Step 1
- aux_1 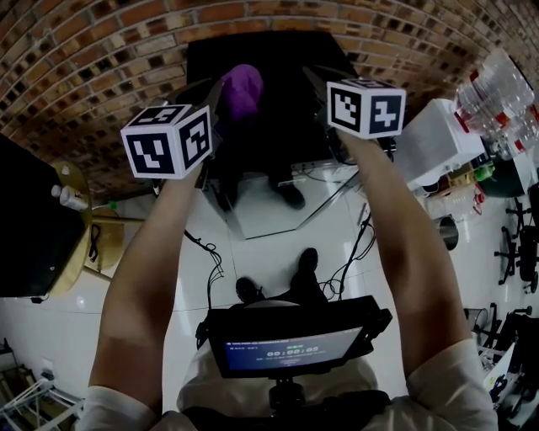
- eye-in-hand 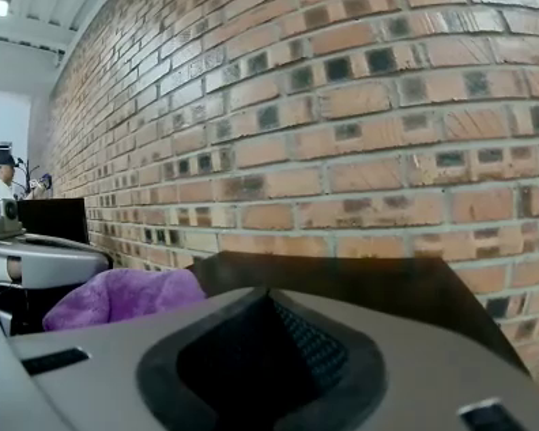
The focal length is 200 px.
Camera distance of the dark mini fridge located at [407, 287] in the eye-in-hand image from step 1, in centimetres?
About 21.8 centimetres
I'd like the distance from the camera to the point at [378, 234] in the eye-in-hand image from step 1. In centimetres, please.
About 31.0 centimetres
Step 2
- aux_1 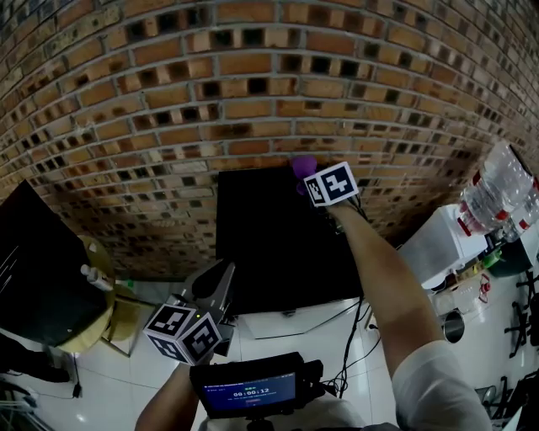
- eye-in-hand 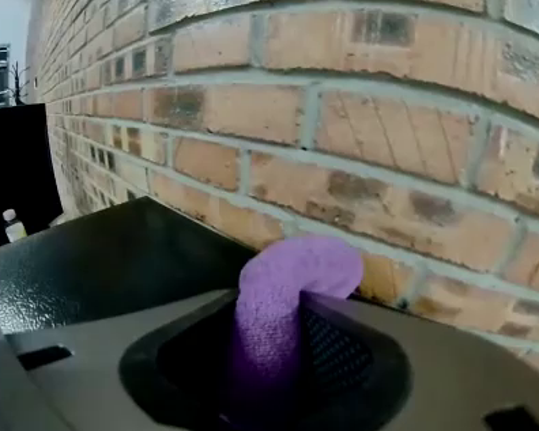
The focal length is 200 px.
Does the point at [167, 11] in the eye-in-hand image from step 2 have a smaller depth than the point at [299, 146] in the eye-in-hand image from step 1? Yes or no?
Yes
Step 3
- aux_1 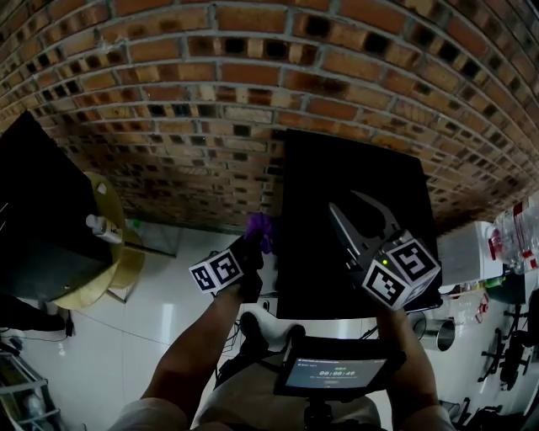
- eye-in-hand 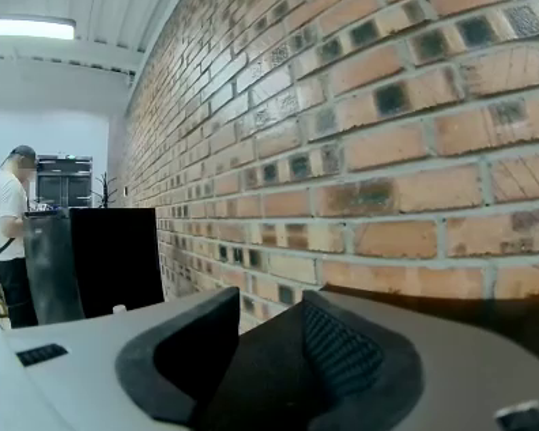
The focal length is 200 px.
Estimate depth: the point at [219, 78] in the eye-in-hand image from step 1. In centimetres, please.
About 38.5 centimetres
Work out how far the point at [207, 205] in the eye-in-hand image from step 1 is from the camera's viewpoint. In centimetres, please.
About 45.5 centimetres
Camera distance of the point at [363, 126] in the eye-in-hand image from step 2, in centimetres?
About 13.2 centimetres
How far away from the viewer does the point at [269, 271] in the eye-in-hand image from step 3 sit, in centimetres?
About 42.9 centimetres
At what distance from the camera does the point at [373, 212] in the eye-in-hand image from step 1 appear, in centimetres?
About 30.7 centimetres
